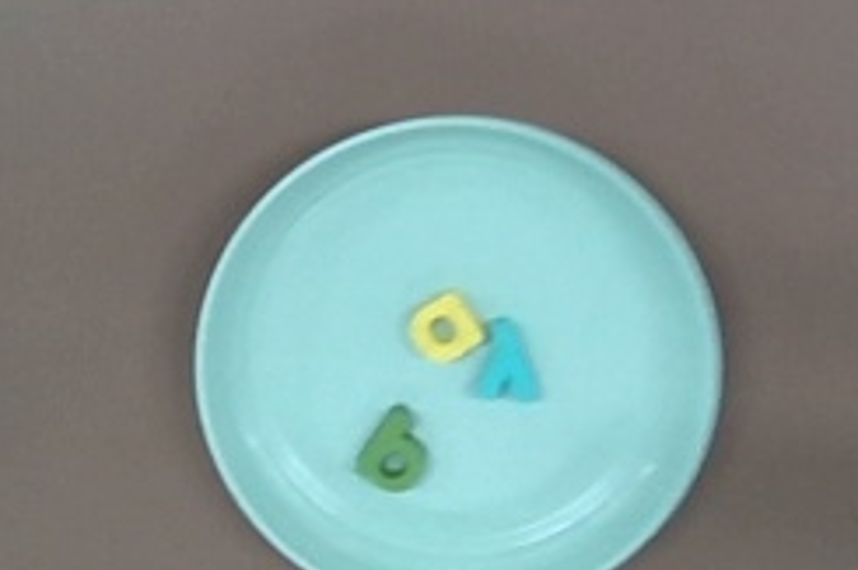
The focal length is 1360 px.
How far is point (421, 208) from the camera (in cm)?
52.2
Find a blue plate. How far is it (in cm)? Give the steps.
Location: (544, 491)
Edge pixels: (197, 368), (719, 368)
Size in pixels = 719 − 197 = 522 px
Real size ≈ 19.9 cm
Distance = focal length × real size / size in pixels = 1360 × 19.9 / 522 = 51.8 cm
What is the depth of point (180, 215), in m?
0.53
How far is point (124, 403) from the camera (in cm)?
54.7
